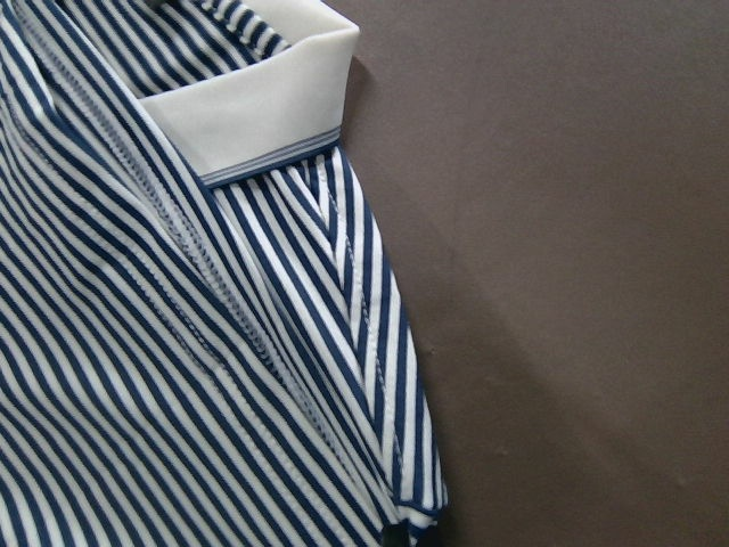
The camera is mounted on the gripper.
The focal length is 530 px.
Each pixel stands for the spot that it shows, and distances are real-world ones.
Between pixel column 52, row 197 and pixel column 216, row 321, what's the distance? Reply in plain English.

About 76 mm, straight-line.

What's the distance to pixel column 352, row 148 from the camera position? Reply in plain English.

It's about 194 mm away.

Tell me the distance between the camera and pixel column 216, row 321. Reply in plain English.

That's 185 mm.

